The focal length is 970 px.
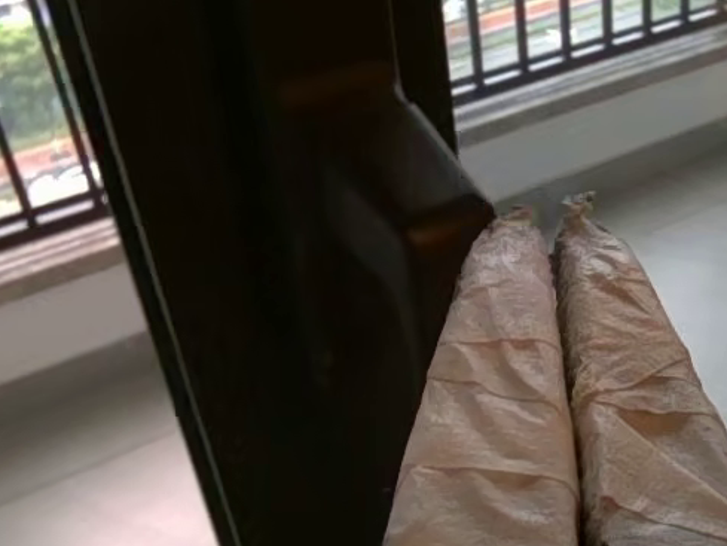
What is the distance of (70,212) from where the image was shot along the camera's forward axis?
217.1 centimetres

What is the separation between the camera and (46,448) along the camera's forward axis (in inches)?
76.84

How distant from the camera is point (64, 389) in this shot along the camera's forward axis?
82.53 inches

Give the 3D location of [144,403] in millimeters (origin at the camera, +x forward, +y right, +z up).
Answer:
(2032, -442, -269)

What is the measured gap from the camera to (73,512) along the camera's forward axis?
178.4 cm

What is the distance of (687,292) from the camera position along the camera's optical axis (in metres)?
2.102

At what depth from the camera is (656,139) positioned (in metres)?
2.565

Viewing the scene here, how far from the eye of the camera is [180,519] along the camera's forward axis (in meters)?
1.722

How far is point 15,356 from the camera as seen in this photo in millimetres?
2091

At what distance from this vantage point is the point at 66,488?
1.844m
